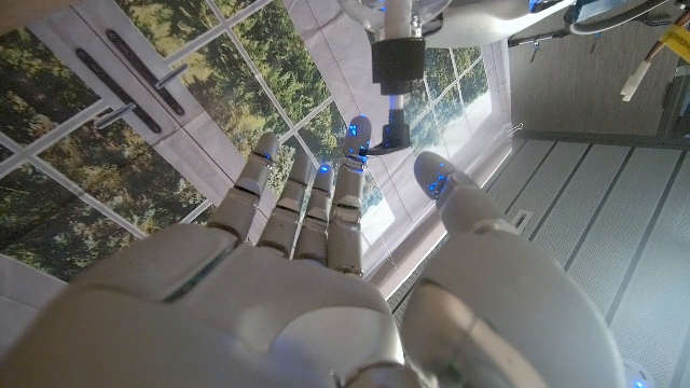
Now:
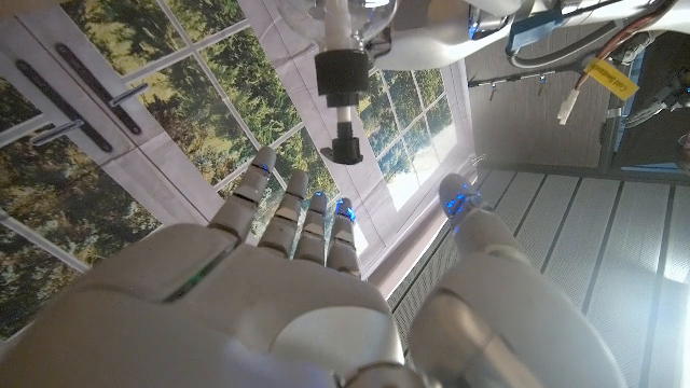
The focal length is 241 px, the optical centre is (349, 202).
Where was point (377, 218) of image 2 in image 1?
[405, 192]
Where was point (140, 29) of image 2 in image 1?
[177, 9]
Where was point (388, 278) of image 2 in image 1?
[414, 252]
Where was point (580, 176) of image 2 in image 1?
[633, 145]
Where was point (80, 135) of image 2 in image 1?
[133, 117]
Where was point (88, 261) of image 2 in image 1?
[149, 231]
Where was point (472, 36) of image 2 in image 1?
[532, 8]
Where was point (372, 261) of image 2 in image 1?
[398, 235]
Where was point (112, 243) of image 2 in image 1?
[166, 216]
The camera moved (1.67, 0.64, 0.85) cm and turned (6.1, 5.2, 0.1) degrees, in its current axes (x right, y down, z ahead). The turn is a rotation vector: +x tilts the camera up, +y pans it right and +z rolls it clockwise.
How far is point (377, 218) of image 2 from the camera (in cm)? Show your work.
Match in image 1: (405, 192)
Lens distortion: small
Without the rotation = (405, 192) rotated by (-6.1, -5.2, -0.1) degrees = (382, 218)
Disparity in x = 382 - 377 = 5 px, too small to triangulate
Depth ≈ 73.7 cm
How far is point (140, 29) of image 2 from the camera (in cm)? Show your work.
Match in image 1: (177, 9)
Lens distortion: small, but non-square pixels can throw off triangulation
Depth ≈ 36.1 cm
